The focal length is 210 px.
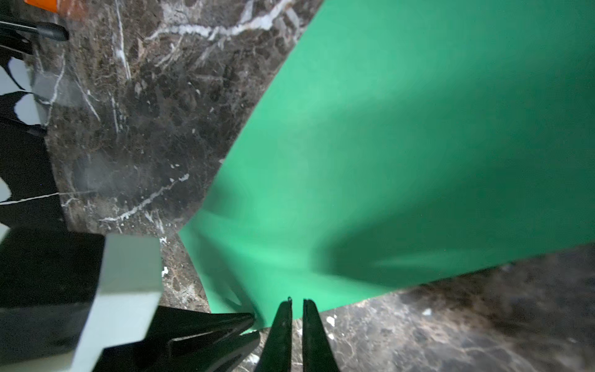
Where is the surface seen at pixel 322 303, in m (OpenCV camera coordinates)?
(0.019, 0.068, 0.135)

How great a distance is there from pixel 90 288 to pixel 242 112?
11.4 cm

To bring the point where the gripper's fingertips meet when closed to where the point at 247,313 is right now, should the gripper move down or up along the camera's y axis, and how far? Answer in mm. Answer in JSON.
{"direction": "down", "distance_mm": 44}

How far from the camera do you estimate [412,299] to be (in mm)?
105

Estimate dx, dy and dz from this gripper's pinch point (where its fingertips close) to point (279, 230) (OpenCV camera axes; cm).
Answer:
(-1.1, -2.5, 4.8)

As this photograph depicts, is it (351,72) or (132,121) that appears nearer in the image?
(351,72)

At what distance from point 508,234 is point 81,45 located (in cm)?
44.6

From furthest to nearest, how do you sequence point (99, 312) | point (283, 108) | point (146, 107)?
point (146, 107) > point (283, 108) > point (99, 312)

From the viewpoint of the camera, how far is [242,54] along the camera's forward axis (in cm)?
13.5

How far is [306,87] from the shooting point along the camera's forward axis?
11.5 cm

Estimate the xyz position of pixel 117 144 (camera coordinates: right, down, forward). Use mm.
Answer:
(-222, -55, 263)

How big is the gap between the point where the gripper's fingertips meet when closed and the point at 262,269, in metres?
0.068

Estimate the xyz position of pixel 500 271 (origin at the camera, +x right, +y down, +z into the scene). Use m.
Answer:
(0.084, 0.030, 0.084)

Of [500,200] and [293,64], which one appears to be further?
[293,64]

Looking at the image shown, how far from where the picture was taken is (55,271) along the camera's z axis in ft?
0.231

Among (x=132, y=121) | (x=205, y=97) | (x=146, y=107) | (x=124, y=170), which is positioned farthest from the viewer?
(x=124, y=170)

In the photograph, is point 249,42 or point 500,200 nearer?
point 500,200

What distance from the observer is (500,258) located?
0.275 ft

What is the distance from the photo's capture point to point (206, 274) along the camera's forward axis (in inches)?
7.97

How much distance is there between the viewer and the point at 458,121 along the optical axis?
0.083 meters

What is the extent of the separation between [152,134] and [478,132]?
0.254 meters

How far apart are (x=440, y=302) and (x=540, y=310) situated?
0.032m

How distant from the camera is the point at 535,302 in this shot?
80mm

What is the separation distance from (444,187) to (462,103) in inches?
1.24

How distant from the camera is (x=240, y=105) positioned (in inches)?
5.64

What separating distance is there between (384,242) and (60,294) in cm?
12.9

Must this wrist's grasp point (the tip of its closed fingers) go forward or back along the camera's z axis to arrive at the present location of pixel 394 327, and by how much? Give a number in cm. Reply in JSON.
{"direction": "forward", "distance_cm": 1.7}
